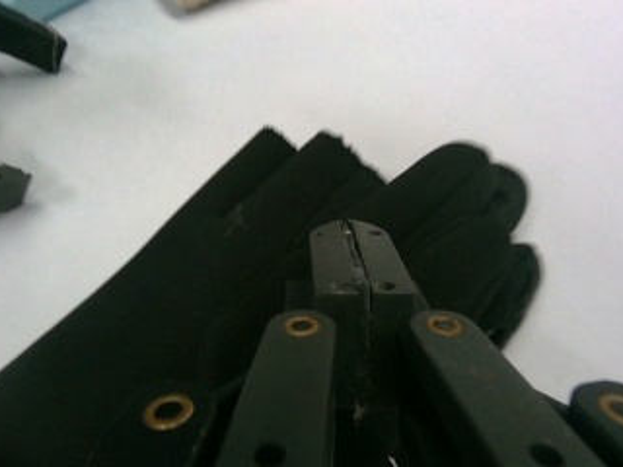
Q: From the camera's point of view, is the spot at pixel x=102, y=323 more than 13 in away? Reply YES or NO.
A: NO
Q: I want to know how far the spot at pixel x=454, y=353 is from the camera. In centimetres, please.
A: 6.3 cm
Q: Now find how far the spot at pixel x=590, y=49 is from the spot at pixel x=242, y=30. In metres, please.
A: 0.184 m
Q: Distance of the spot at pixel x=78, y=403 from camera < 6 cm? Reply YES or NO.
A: NO
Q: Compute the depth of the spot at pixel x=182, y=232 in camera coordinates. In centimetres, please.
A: 17.1 cm
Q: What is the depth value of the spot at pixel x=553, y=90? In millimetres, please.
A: 198 mm
